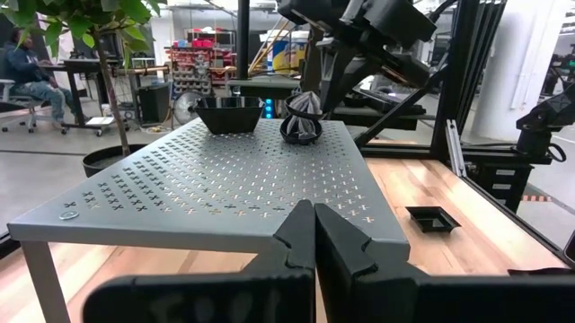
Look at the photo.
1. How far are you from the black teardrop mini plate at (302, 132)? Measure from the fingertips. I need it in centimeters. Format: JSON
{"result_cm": 22.6}
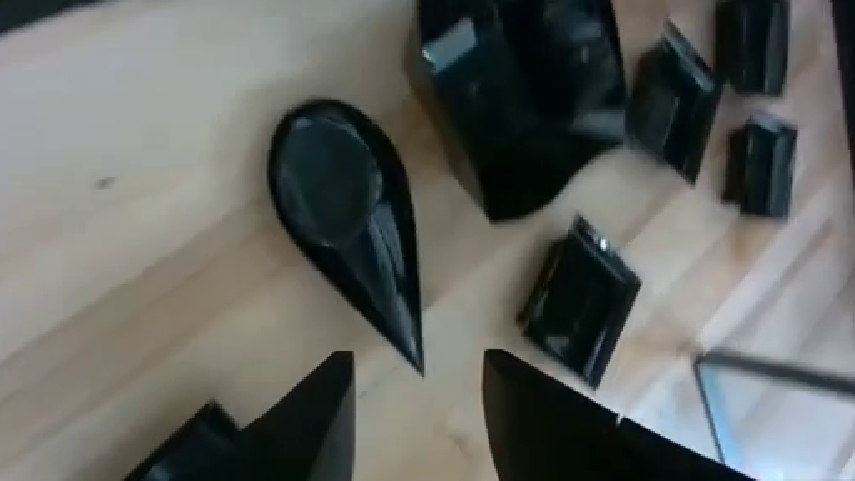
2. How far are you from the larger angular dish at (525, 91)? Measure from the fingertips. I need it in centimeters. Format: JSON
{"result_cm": 14.7}
